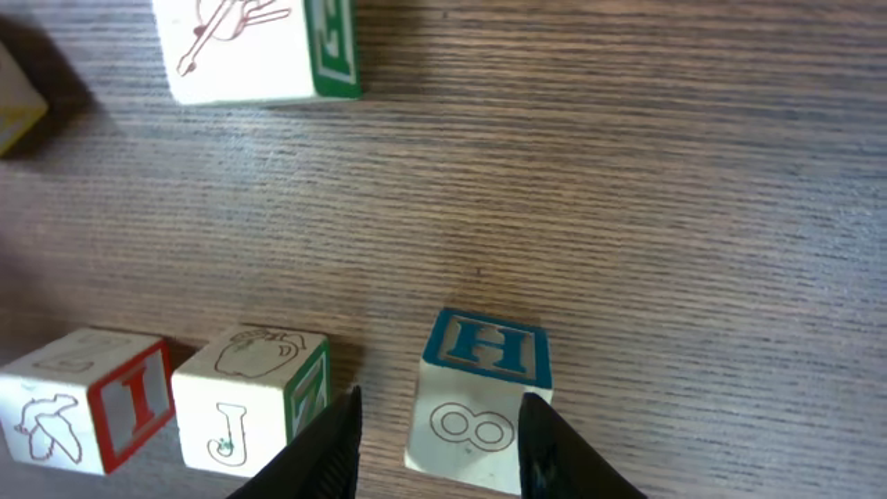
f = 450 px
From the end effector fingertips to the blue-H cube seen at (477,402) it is 0.009 meters.
